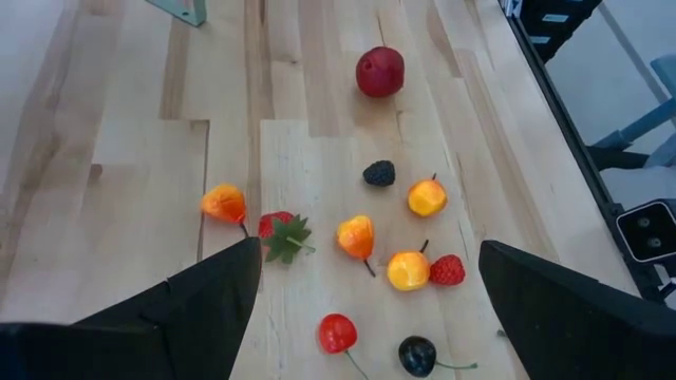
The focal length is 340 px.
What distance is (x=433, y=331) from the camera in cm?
25.1

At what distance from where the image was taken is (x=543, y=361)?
0.079m

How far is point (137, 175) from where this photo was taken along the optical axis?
0.880 ft

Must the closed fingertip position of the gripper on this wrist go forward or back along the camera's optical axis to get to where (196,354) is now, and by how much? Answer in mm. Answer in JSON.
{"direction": "back", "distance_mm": 41}

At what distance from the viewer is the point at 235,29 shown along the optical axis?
14.03 inches

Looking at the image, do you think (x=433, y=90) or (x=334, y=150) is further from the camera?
(x=433, y=90)

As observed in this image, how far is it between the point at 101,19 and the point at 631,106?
2.145m

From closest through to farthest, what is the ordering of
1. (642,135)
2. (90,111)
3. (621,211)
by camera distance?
(90,111)
(621,211)
(642,135)

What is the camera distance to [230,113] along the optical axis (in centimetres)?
30.9

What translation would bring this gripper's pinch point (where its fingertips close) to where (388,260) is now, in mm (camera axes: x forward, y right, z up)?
(161, 27, -34)

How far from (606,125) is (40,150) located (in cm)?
199.2

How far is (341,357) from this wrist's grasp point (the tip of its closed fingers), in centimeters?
15.6

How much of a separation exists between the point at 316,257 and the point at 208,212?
0.281 feet

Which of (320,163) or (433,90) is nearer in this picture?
(320,163)

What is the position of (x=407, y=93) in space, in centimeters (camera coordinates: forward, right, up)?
(35.5, 6.9, 10.4)

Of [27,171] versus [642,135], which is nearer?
[27,171]

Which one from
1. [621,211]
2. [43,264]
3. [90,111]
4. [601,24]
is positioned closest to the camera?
[43,264]

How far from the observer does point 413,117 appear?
0.341 meters

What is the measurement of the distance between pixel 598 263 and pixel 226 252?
335 mm

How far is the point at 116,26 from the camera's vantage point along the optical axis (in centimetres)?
33.2

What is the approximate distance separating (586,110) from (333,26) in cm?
169.9

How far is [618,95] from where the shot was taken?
1.685 meters

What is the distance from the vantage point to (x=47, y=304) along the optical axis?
21.9 cm

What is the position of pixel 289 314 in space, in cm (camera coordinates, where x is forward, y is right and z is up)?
(24.1, -3.6, -8.5)

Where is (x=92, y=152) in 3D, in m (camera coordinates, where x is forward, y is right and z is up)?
(0.271, -0.199, 0.033)

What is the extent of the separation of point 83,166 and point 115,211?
0.049m

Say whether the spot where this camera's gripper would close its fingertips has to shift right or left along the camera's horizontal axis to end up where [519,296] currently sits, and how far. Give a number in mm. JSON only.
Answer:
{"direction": "right", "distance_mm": 36}
